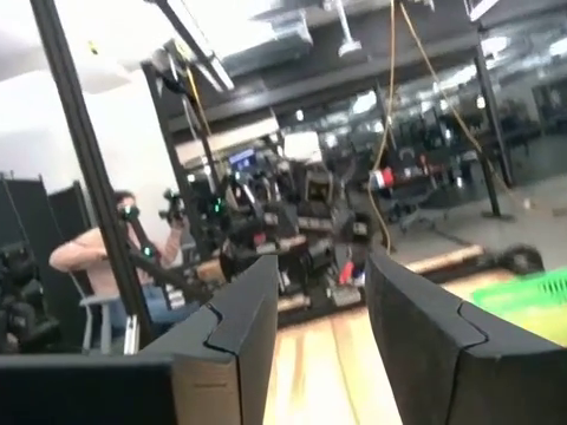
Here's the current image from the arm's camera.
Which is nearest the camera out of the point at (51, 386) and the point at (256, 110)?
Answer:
the point at (51, 386)
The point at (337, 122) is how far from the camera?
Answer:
around 4.60 m
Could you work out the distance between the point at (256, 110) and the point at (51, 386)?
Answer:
around 4.83 m
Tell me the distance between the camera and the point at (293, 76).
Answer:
around 4.57 m
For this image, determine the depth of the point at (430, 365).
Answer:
around 0.07 m
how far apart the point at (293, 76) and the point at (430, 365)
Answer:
around 4.79 m
